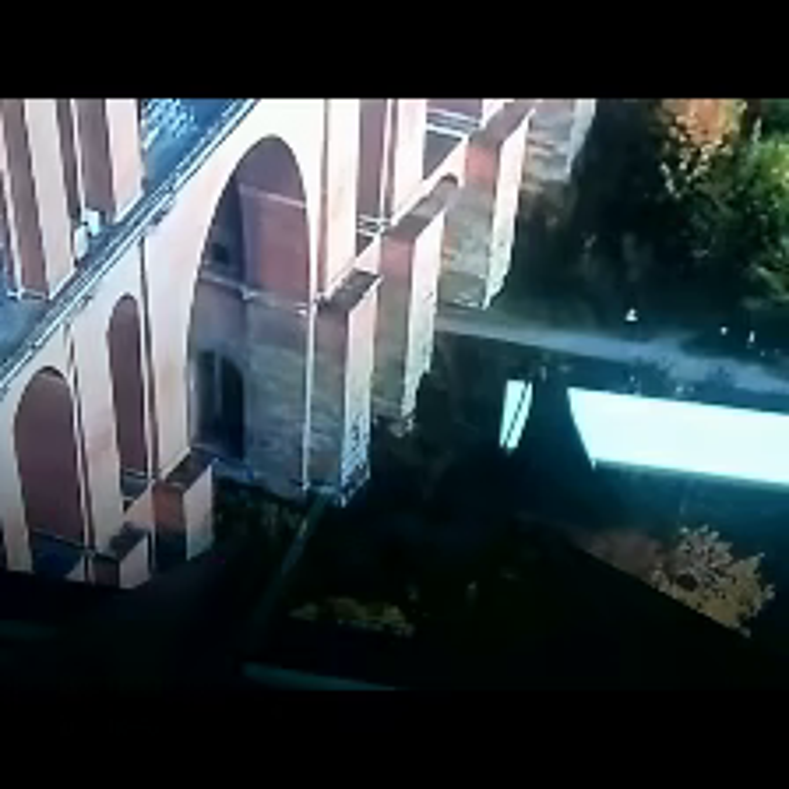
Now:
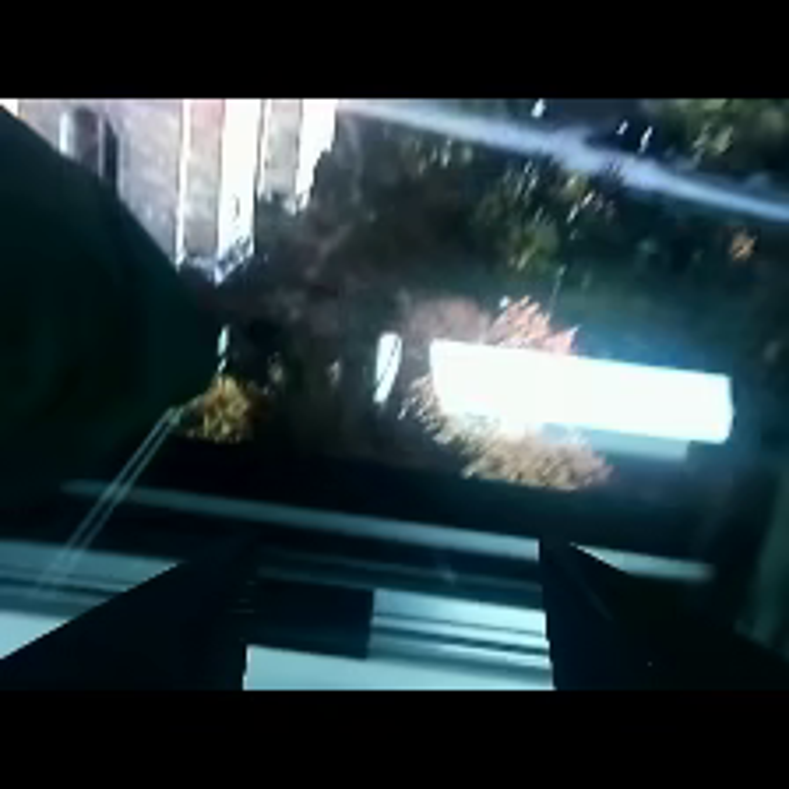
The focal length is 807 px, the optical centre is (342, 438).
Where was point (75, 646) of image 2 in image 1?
on the gripper
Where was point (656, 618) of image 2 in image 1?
on the gripper
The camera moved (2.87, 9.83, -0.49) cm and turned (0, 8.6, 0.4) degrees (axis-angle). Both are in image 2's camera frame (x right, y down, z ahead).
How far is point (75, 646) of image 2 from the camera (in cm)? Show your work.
In image 1: it moves with the camera, so can't triangulate
Depth by eye ≈ 11.1 cm
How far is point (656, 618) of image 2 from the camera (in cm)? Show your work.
In image 1: it moves with the camera, so can't triangulate
Depth by eye ≈ 12.4 cm
